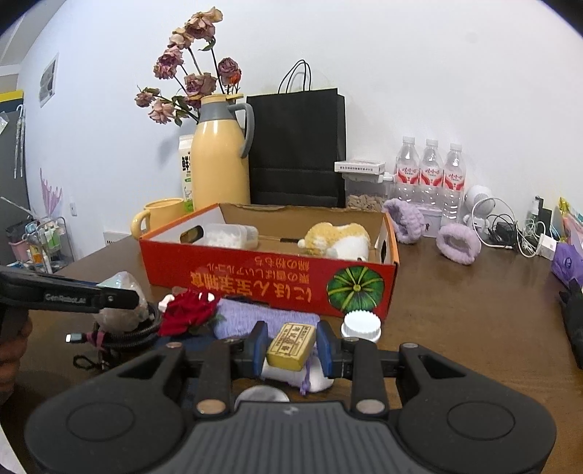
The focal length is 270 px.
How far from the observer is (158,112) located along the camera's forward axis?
1.838 feet

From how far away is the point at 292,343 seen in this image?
126mm

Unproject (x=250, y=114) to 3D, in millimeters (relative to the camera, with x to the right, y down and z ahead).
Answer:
(-88, -311, 504)

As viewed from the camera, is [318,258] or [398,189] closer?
[318,258]

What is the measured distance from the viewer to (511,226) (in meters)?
0.52

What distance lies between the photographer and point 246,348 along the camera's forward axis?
10.0cm

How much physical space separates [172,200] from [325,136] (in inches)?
15.34

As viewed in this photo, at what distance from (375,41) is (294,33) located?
0.23m

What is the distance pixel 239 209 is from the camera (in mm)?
516

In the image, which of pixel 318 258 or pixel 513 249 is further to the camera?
pixel 513 249

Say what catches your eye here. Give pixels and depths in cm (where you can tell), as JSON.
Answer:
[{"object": "white ribbed cap", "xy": [360, 326], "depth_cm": 24.9}, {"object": "black cable", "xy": [120, 339]}]

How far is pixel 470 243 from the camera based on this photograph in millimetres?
398

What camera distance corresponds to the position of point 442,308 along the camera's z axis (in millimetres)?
298

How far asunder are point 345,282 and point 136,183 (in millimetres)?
1075

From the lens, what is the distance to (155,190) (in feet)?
3.14

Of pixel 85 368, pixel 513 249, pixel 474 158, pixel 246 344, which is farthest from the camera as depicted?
pixel 474 158

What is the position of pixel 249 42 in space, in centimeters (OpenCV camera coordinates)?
(-13.2, -67.6, 62.0)

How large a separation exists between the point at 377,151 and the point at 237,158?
1.192 ft
